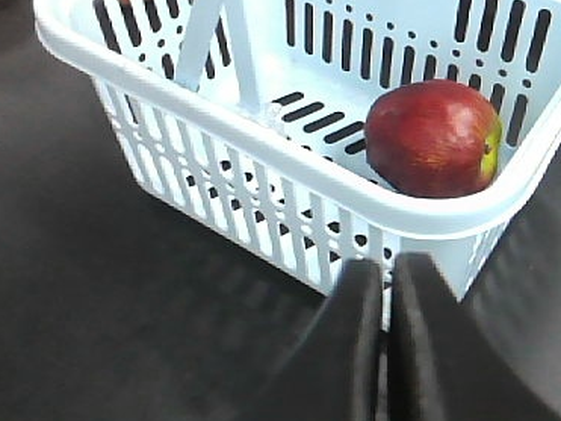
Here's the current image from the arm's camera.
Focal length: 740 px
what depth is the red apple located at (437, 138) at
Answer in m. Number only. 0.426
